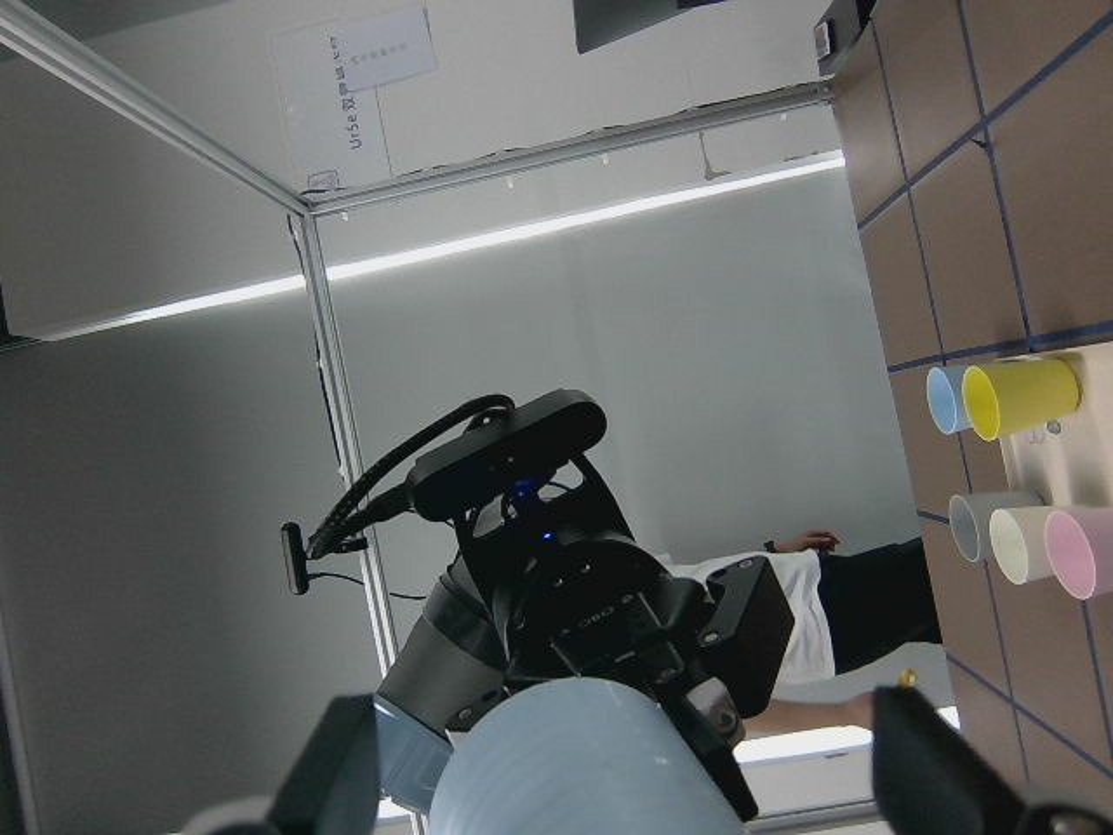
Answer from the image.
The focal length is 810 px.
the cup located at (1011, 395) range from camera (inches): 30.5
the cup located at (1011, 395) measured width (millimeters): 66
